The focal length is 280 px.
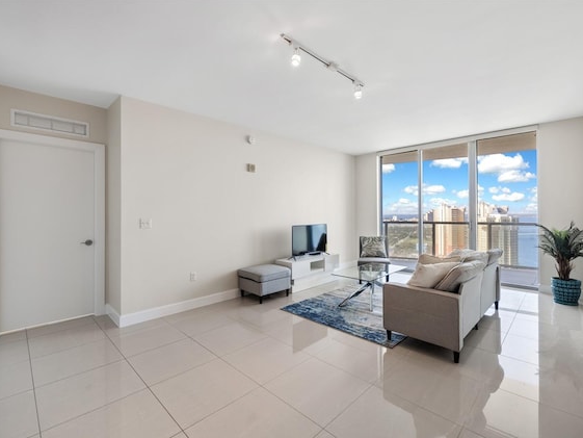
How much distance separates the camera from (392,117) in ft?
13.3

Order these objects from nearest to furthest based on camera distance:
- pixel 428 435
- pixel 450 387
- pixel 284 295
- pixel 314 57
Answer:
pixel 428 435 → pixel 450 387 → pixel 314 57 → pixel 284 295

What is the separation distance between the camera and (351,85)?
3044 mm

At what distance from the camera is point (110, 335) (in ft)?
10.1

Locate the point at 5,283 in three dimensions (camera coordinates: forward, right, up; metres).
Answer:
(3.11, -3.15, -0.71)

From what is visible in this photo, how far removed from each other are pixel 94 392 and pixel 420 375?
2.53m

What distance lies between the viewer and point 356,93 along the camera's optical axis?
2.95 meters

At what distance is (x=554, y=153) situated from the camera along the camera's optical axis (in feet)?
14.2

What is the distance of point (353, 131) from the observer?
188 inches

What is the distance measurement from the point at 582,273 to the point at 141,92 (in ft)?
21.3

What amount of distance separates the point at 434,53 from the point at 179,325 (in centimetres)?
385

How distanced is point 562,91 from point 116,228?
547cm

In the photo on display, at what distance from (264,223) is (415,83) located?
2960mm

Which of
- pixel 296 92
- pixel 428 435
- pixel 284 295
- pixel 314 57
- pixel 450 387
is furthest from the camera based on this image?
pixel 284 295

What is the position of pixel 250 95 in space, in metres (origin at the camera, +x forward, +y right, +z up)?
(3.29, -0.47, 1.45)

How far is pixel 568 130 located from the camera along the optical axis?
13.8 ft

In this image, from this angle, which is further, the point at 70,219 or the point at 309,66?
the point at 70,219

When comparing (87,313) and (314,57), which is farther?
(87,313)

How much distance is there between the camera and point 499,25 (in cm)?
208

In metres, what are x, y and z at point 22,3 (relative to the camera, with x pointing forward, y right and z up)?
(1.87, -1.78, 1.43)

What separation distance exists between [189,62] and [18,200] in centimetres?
252

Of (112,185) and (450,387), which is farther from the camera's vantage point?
(112,185)

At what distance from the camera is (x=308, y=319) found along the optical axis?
3.49 meters
